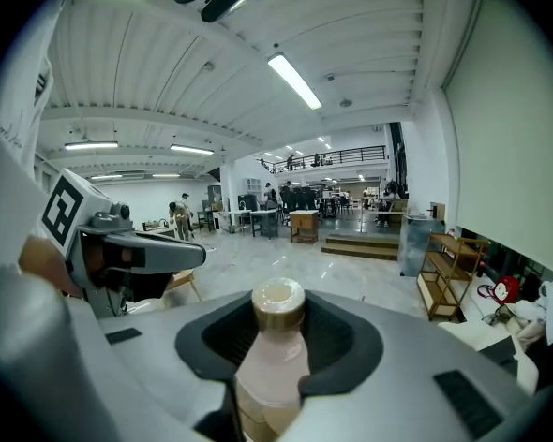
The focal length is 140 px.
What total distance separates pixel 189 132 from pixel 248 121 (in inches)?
56.17

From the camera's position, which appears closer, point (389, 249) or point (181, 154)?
point (389, 249)

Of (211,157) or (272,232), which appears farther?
(211,157)

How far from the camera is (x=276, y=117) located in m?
2.603

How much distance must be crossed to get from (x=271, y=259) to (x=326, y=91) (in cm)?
306.1

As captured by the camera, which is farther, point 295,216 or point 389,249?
point 295,216

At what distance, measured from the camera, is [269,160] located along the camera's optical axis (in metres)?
5.526

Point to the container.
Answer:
[270, 369]

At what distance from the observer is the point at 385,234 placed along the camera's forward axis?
96.74 inches

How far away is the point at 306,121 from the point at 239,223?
12.291 feet

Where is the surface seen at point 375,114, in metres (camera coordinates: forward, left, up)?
(2.045, -1.948, 2.137)

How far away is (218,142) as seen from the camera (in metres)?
3.530

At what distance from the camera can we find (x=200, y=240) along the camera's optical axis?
411.1cm

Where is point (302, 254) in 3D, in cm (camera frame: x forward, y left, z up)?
(266.4, -49.5, -64.6)

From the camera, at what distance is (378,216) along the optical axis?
325.9 cm

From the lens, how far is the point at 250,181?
5.206 m

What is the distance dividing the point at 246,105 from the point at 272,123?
0.876m

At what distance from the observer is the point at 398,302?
3.462ft
